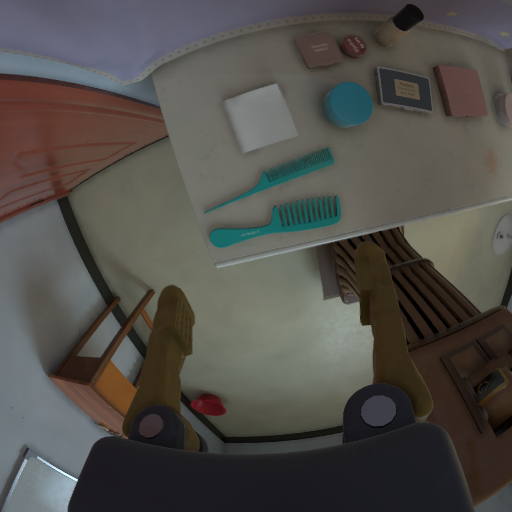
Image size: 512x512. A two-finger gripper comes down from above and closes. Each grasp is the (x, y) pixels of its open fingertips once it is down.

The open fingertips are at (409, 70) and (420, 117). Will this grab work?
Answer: Yes

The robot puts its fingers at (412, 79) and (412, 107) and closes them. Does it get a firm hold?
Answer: No

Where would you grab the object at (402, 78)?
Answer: [[400, 66], [406, 116]]

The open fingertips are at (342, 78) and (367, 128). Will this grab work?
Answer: Yes

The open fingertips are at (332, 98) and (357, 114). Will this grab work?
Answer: No

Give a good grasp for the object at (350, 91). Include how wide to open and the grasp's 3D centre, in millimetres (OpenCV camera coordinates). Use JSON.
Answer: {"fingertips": [[328, 83], [359, 131]], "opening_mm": 81, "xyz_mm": [123, -206, 260]}

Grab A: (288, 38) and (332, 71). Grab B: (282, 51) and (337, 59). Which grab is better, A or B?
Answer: A

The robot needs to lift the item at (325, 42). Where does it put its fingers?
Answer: [[309, 30], [325, 71]]

